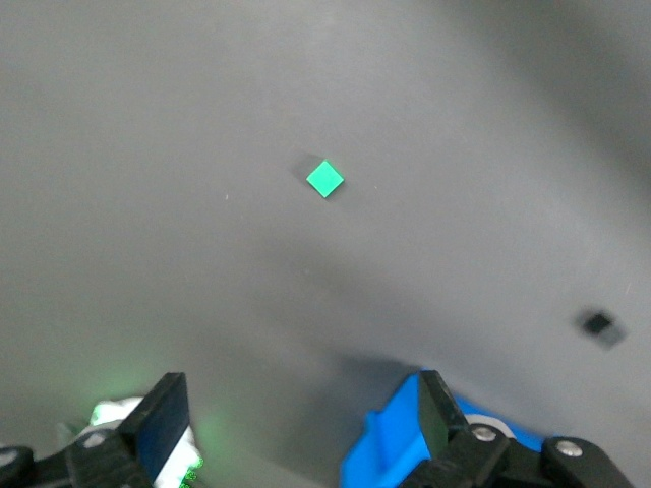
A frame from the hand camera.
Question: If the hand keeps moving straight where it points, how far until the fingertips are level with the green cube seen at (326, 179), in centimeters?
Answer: 39.5 cm

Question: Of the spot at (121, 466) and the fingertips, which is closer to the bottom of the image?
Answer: the spot at (121, 466)

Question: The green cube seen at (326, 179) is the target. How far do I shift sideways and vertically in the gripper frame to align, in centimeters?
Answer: right 0.6 cm, up 12.4 cm

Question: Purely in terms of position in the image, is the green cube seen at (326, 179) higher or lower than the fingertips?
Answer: higher

